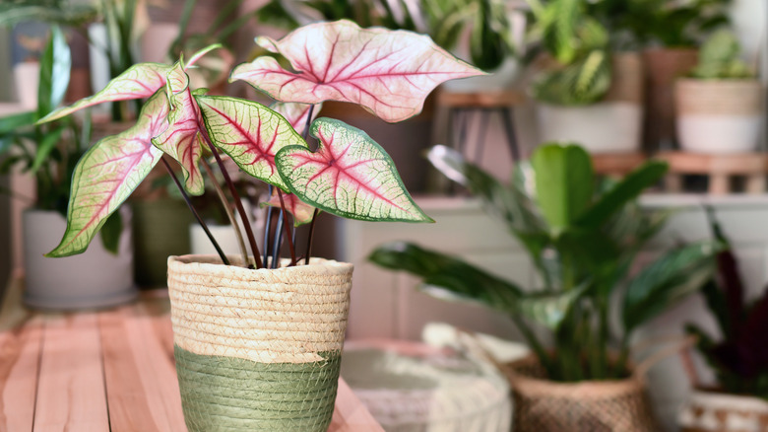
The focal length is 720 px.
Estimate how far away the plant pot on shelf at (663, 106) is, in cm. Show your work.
Endpoints: (669, 47), (669, 147)
Physical size ≈ 29.8 cm
Size in pixels = 147 - 47 = 100 px
Depth = focal length · physical size / size in pixels = 720 · 29.8 / 100 = 214.6 cm
